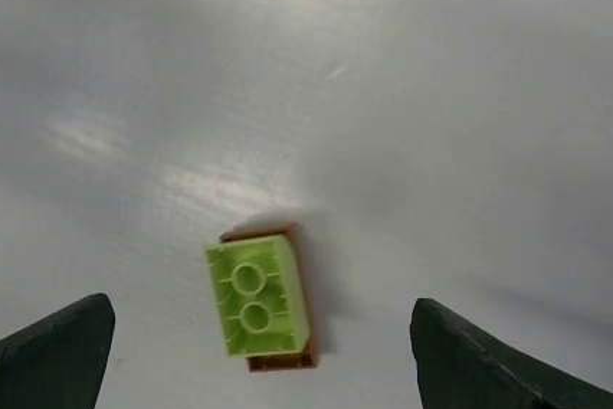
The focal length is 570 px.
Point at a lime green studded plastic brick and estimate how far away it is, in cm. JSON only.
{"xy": [258, 297], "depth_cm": 22.7}
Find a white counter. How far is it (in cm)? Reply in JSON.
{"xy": [498, 71], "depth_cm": 20.9}
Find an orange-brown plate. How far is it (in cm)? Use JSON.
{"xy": [284, 362], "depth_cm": 25.3}
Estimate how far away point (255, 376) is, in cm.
26.6
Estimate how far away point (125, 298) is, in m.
0.273
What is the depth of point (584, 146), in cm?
20.8
